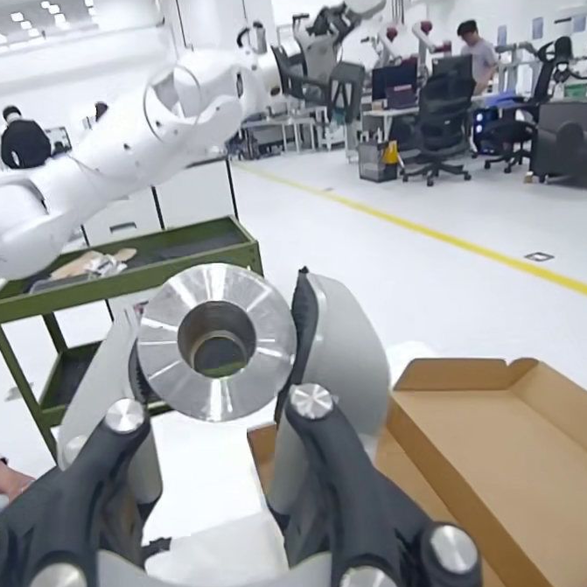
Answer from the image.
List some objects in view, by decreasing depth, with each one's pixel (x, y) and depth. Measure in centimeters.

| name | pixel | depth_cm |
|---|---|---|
| black computer monitor | [404, 74] | 453.6 |
| black office chair | [438, 133] | 409.1 |
| black office chair | [512, 136] | 398.4 |
| white cabinet | [203, 192] | 190.9 |

